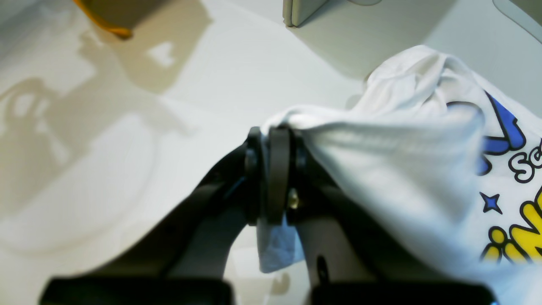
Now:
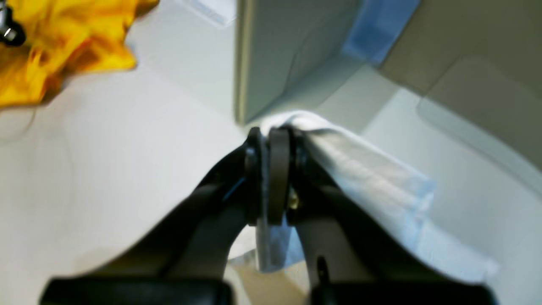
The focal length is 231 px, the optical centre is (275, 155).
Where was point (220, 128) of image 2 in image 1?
[276, 38]
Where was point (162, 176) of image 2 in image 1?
[225, 86]
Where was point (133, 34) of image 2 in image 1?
out of view
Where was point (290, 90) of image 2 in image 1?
out of view
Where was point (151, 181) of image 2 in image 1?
[215, 91]
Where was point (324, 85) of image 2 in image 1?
out of view
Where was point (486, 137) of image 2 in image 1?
out of view
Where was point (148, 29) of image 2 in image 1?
out of view
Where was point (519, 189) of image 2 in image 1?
out of view
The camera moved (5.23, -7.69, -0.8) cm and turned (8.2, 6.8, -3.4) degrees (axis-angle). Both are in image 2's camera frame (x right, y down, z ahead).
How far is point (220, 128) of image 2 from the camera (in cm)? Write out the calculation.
Same point in image 1: (276, 38)
Lens distortion: small
Without the rotation = (276, 38) rotated by (-8.2, -6.8, 3.4) degrees = (255, 76)
Parallax in y = 76 - 128 = -52 px
Pixels from centre = 76 - 155 = -79 px
Depth = (focal length * move down - pixels from centre * move ahead) / parallax = (231 * (-7.69) - (-79) * (-0.8)) / (-52) = (-1776.39 - 63.2) / (-52) = -1839.59 / (-52) = 35.4 cm
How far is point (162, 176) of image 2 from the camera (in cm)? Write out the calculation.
Same point in image 1: (225, 86)
Lens distortion: small
Without the rotation = (225, 86) rotated by (-8.2, -6.8, 3.4) degrees = (201, 116)
Parallax in y = 116 - 176 = -60 px
Pixels from centre = 116 - 155 = -39 px
Depth = (focal length * move down - pixels from centre * move ahead) / parallax = (231 * (-7.69) - (-39) * (-0.8)) / (-60) = (-1776.39 - 31.2) / (-60) = -1807.59 / (-60) = 30.1 cm
